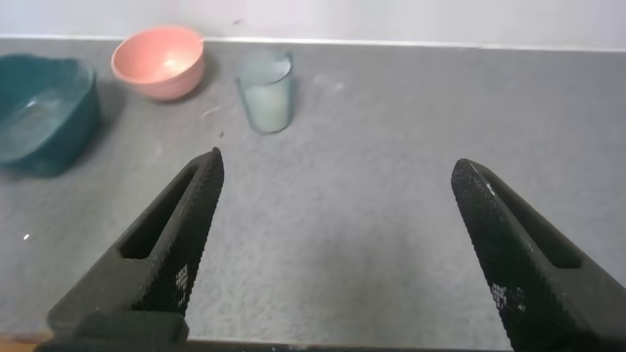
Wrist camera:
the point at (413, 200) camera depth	45.0 cm
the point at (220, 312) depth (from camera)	36.9 cm
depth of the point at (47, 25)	64.6 cm
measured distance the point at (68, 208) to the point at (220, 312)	27.5 cm
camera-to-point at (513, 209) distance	8.9 cm
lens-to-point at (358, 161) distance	48.8 cm
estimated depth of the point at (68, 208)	44.6 cm
